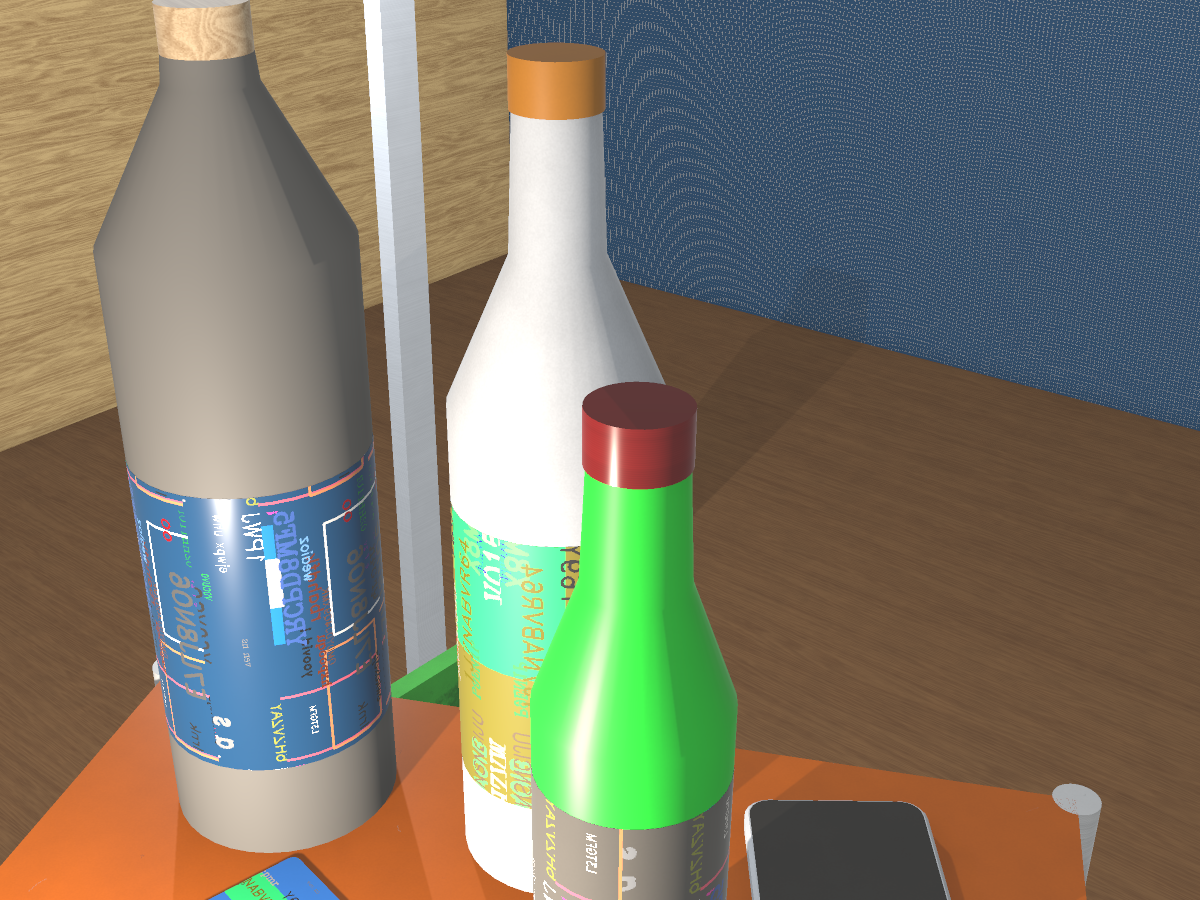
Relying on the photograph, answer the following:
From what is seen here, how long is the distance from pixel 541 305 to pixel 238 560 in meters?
0.143

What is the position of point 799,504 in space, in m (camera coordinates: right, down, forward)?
(0.461, 0.126, 3.333)

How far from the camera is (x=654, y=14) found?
13.958 feet

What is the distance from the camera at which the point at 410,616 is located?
2.326 meters

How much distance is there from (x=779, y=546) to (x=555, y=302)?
9.028 ft

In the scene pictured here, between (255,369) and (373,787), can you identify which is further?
(373,787)

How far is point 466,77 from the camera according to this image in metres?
4.521

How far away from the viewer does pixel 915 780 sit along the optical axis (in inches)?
23.51

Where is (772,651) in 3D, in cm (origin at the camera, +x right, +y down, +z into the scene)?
(33.5, 39.1, 279.9)

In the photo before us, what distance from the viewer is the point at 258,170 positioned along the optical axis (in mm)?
459

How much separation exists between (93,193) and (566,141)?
3.406 metres

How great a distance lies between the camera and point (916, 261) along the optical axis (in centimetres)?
401.9

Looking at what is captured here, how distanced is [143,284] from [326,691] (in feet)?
0.547

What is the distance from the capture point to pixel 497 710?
507 mm

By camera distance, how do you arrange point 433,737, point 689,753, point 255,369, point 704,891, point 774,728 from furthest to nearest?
point 774,728
point 433,737
point 255,369
point 704,891
point 689,753

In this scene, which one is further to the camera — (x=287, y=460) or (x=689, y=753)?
(x=287, y=460)

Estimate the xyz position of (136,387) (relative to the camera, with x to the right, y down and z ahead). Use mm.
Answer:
(-154, -21, 479)

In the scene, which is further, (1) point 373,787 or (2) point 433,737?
(2) point 433,737

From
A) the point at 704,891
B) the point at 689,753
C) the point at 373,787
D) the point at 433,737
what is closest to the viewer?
the point at 689,753

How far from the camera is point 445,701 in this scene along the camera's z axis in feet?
4.400

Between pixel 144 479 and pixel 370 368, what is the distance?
11.723 ft

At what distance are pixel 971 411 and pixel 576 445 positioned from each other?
3.487 m

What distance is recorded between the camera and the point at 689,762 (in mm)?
395
